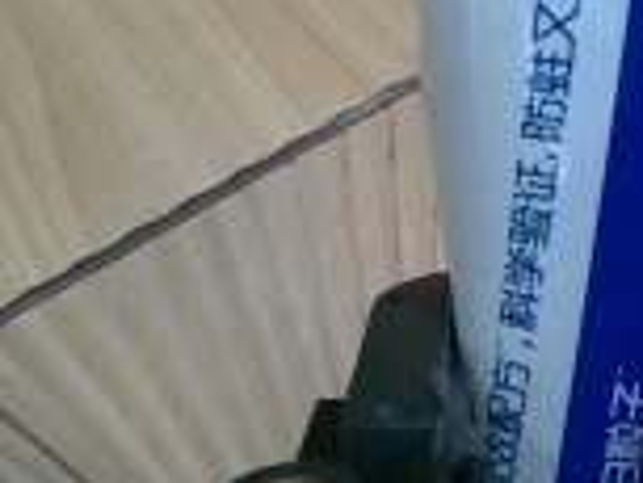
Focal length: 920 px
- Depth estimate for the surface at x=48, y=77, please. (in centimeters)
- Around 25.7 cm
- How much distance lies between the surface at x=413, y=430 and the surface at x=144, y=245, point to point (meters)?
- Around 0.161 m
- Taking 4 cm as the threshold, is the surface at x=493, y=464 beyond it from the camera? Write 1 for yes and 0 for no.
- 1
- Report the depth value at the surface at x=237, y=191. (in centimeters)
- Around 23.3 cm
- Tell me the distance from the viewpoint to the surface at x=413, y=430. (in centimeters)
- Around 7.4 cm
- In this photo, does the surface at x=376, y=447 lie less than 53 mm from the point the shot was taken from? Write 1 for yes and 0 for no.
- 0
